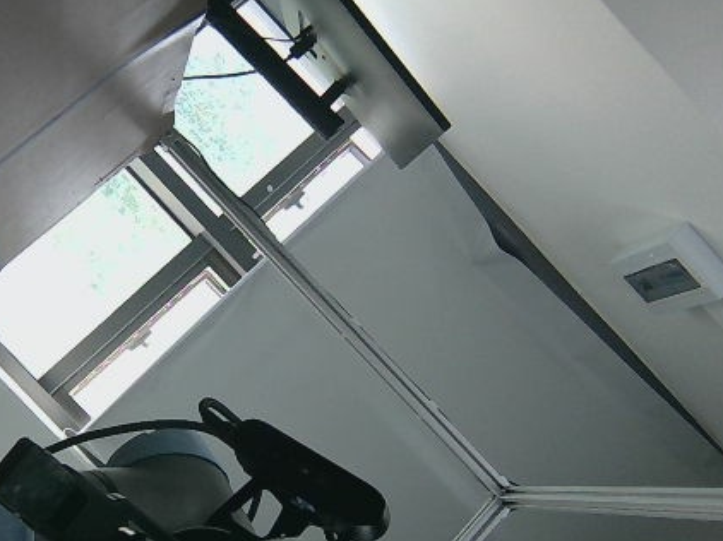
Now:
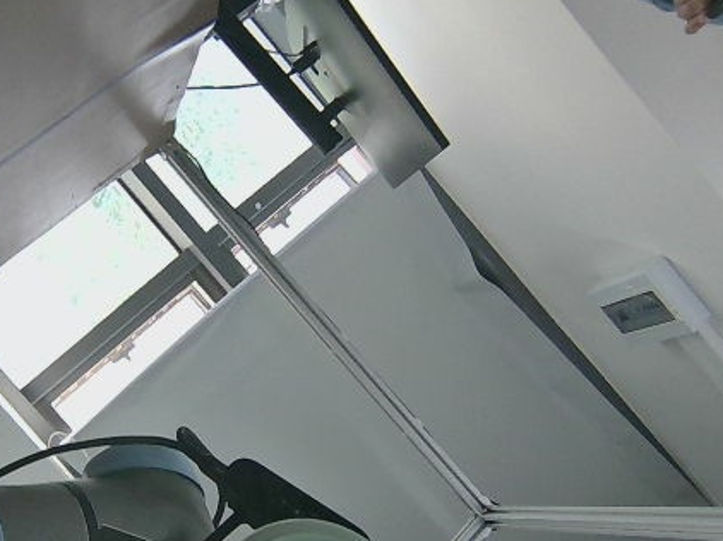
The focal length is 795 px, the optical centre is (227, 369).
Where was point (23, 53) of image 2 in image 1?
[4, 58]
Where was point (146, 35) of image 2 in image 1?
[135, 30]
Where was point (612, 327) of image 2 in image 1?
[636, 297]
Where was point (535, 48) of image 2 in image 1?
[548, 14]
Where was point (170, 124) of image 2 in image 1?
[169, 115]
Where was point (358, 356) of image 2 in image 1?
[368, 343]
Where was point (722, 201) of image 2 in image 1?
out of view
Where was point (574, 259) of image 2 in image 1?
[595, 229]
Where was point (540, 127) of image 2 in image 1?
[556, 95]
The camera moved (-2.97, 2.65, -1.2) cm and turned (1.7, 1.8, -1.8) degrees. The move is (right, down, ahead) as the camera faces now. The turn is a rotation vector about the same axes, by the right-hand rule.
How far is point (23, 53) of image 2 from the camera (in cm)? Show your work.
Match in image 1: (4, 58)
Lens distortion: small
Corrected for the turn = (4, 58) rotated by (-1.7, -1.8, 1.8) degrees = (-11, 75)
Parallax in x = -11 - 23 = -34 px
Pixels from centre = -11 - 227 = -238 px
Depth = (focal length · move right - pixels from centre · move ahead) / parallax = (795 · (-2.97) - (-238) · (-1.2)) / (-34) = (-2361.15 - 285.6) / (-34) = -2646.75 / (-34) = 77.8 cm
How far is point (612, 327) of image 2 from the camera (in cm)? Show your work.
Match in image 1: (636, 297)
Lens distortion: small
Corrected for the turn = (636, 297) rotated by (-1.7, -1.8, 1.8) degrees = (606, 334)
Parallax in y = 334 - 327 = 7 px, too small to triangulate
Depth ≈ 269.6 cm
